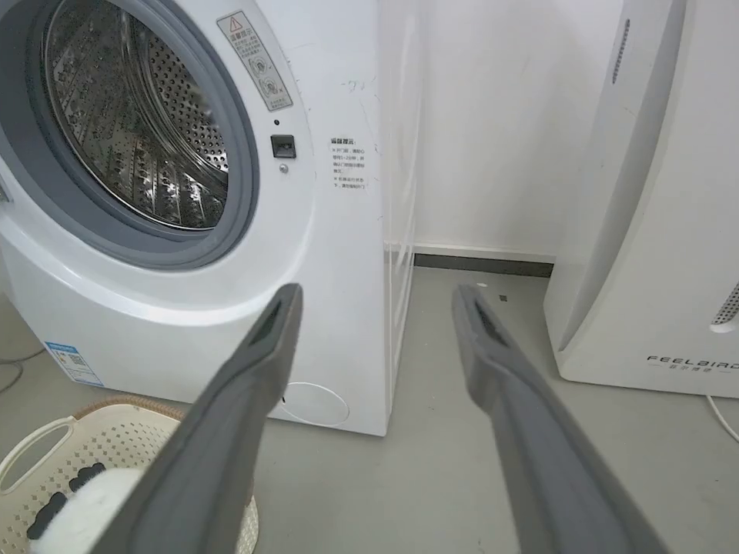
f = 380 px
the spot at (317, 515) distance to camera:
543 millimetres
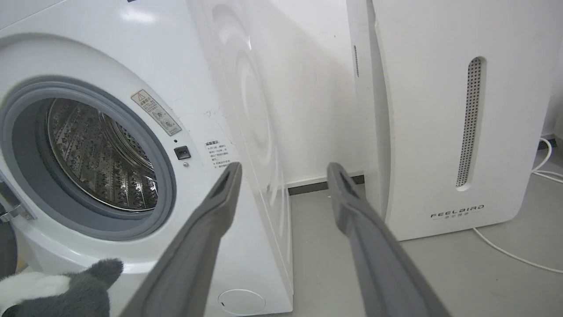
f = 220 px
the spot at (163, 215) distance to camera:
427 millimetres
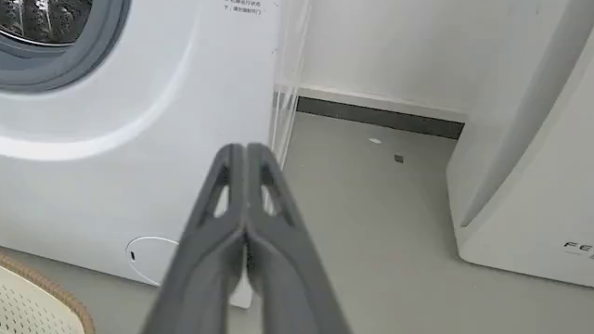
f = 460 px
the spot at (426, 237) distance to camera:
810 millimetres
